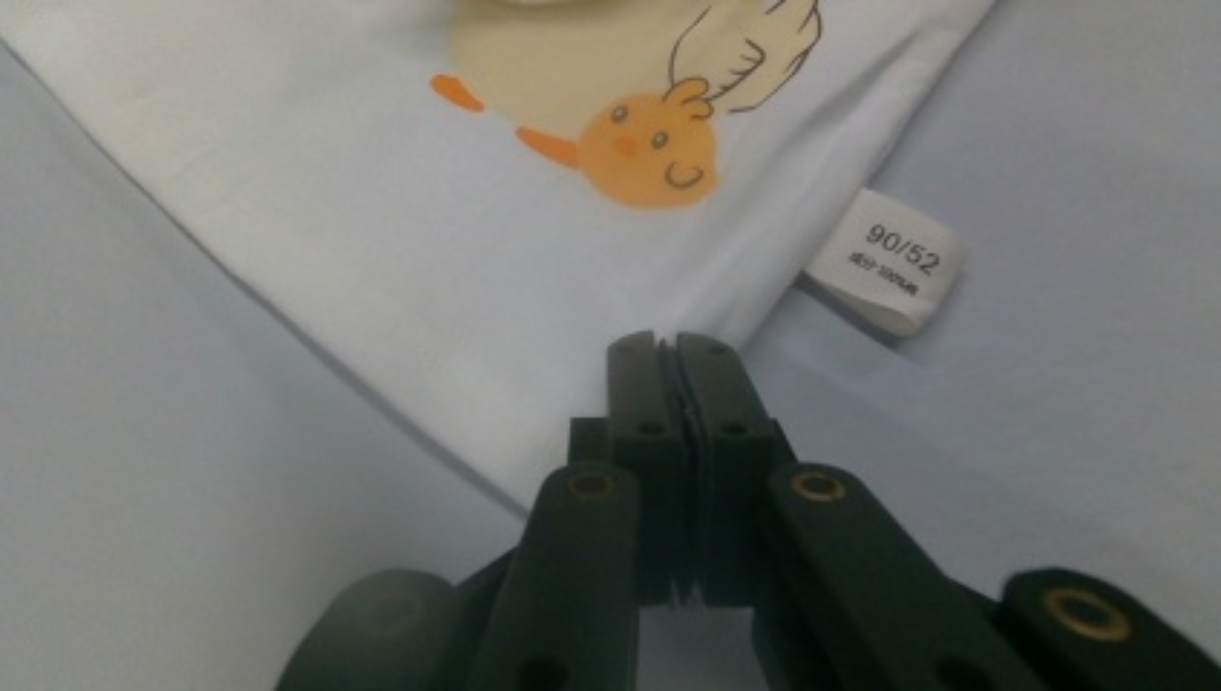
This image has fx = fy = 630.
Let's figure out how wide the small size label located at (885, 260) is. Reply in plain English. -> A grasp on the small size label located at (885, 260) requires a jaw opening of about 2.3 cm.
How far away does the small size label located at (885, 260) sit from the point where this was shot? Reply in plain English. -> Looking through the camera, the small size label located at (885, 260) is about 11.4 cm away.
